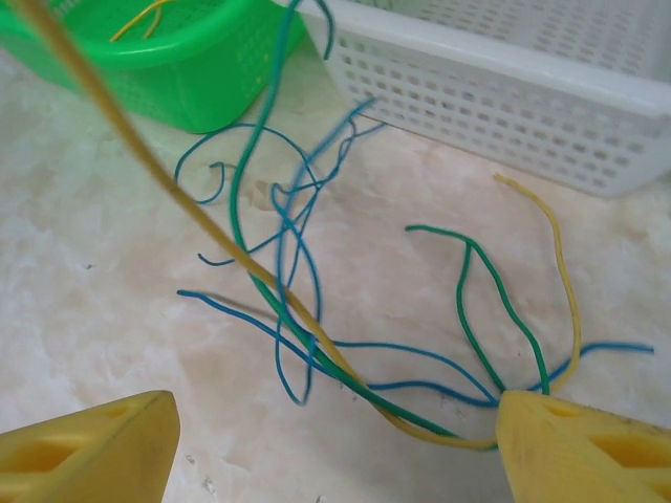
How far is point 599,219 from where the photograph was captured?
9.77 inches

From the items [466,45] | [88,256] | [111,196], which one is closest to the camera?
[466,45]

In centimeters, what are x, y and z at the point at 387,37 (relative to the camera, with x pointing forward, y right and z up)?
(18.0, 2.3, 9.6)

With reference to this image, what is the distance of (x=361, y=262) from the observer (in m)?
0.246

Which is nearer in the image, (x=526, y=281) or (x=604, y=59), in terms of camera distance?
(x=526, y=281)

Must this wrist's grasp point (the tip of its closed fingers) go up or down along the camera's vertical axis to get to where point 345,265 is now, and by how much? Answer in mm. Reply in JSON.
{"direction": "up", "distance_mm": 30}

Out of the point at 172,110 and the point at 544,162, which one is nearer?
the point at 544,162

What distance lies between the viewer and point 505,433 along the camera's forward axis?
9.0 centimetres

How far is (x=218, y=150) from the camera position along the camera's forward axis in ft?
0.964

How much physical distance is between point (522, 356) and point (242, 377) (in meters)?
0.148

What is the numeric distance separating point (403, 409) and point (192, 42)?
0.210 metres

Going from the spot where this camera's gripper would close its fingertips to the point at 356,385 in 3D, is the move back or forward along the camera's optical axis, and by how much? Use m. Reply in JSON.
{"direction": "forward", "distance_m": 0.117}

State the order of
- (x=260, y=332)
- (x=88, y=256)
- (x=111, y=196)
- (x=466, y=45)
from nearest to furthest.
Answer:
(x=466, y=45)
(x=260, y=332)
(x=88, y=256)
(x=111, y=196)

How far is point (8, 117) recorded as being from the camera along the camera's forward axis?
325 mm

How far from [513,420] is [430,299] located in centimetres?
14.8

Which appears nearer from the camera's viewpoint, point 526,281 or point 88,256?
point 526,281

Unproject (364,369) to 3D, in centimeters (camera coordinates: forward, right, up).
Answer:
(21.8, 1.5, -6.0)

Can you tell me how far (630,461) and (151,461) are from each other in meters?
0.090

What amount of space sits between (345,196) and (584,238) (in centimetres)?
14.7

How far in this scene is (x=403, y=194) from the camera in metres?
0.266

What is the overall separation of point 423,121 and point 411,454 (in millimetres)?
192

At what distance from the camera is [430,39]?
17.3 cm

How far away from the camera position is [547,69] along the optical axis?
0.160m

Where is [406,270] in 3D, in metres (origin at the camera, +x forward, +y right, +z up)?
(0.242, 0.041, -0.009)

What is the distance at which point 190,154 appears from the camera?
0.966 feet

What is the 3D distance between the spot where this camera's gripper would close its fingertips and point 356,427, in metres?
0.123

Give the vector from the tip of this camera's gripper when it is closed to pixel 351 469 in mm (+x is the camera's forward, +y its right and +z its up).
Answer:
(103, 7, -67)
